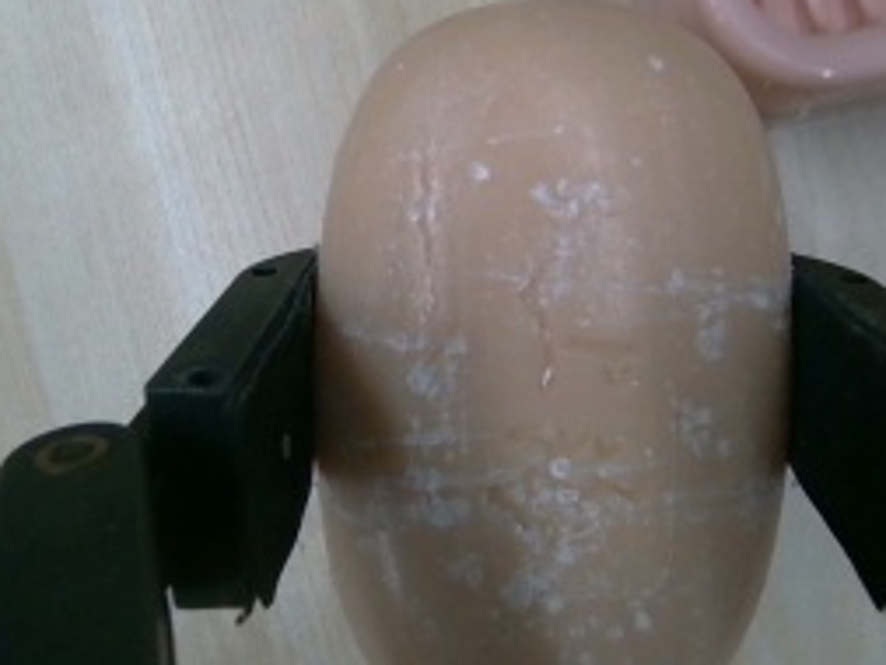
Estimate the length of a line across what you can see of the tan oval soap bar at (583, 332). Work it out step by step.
Actual span ≈ 4.9 cm
Endpoints: (320, 332), (786, 332)
Apparent span = 786 - 320 = 466 px
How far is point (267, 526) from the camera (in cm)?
7.1
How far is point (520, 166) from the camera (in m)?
0.07
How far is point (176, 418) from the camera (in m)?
0.06
